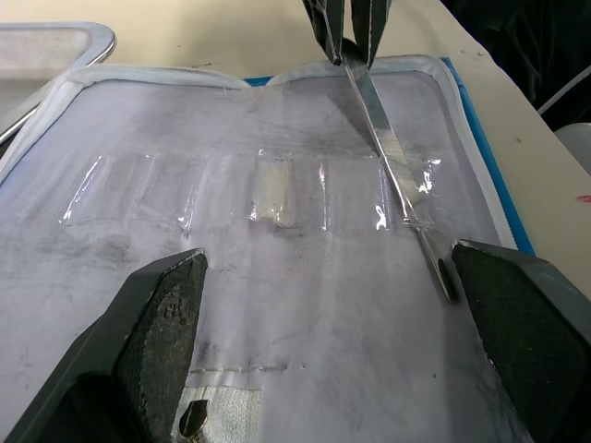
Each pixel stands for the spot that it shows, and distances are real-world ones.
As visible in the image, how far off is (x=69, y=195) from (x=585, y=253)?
0.167 meters

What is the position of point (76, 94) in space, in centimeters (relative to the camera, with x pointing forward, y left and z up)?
(17.5, 10.7, 6.1)

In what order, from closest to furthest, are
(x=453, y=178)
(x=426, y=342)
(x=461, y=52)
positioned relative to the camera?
(x=426, y=342), (x=453, y=178), (x=461, y=52)

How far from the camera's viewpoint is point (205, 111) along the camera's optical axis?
16.3 centimetres

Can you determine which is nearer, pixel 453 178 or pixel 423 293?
pixel 423 293

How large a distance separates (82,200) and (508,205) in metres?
0.143

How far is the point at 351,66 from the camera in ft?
0.497

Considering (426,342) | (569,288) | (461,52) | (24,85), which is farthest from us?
(24,85)

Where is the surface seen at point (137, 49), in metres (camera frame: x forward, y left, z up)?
(0.236, 0.104, 0.112)

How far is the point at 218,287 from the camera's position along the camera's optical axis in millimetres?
102

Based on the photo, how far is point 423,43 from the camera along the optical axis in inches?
8.00

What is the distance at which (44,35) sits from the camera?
22.2 cm

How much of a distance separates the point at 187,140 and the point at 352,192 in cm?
7.3

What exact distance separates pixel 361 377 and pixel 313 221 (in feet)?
0.158

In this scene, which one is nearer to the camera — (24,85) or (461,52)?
(461,52)

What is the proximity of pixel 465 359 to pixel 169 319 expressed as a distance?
0.069m

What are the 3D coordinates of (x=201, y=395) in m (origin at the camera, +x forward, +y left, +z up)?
(0.084, 0.022, -0.041)

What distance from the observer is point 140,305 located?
2.54 inches

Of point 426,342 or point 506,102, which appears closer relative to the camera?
point 426,342

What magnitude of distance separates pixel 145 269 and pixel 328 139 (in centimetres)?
8.8

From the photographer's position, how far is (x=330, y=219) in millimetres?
114

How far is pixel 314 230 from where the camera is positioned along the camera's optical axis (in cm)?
11.2

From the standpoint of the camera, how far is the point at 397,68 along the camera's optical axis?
0.170 metres
